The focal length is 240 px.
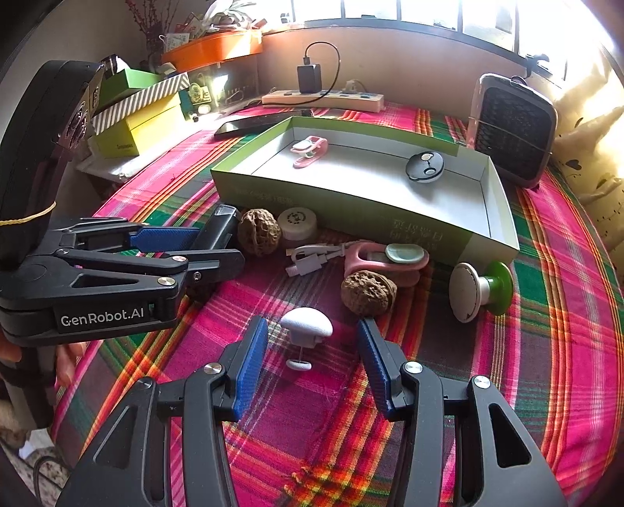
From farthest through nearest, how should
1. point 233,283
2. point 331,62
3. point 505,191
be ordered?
point 331,62, point 505,191, point 233,283

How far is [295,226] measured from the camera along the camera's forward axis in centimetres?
15.4

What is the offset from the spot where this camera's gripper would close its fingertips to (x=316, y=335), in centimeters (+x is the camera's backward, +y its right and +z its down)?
(2.1, 0.2, -0.2)

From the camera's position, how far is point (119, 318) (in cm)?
6.1

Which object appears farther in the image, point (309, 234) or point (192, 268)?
point (309, 234)

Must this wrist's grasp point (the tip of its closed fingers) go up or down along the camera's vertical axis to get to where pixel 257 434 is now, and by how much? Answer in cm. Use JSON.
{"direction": "down", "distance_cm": 4.8}

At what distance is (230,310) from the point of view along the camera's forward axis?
0.139 meters

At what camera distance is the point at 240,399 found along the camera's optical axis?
0.220 ft

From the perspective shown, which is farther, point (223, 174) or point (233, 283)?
point (223, 174)

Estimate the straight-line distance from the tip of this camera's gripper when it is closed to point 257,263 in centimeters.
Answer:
6.1

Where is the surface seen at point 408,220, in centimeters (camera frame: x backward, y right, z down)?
(-13.5, 5.9, -2.5)

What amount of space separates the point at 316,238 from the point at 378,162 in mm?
133

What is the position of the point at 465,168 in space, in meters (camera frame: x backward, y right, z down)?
(-0.208, 0.170, -0.102)

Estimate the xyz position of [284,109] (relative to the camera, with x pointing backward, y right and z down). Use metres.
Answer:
(-0.423, -0.052, -0.316)

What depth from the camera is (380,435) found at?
0.089m

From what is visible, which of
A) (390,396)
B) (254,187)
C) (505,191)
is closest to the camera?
(390,396)

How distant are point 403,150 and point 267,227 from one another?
18.7 centimetres

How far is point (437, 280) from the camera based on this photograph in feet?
0.466

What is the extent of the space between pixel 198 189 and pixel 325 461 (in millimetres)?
264

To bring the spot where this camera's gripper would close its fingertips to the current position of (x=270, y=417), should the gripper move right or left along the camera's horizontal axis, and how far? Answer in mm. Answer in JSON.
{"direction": "left", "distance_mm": 21}

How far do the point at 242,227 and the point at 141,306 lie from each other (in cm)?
8.8

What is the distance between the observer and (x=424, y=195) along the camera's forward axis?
196mm

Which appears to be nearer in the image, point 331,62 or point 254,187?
point 254,187

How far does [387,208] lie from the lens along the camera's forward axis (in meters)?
0.136

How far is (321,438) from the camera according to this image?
91 mm

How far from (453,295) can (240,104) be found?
63.8 centimetres

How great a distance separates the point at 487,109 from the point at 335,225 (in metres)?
0.244
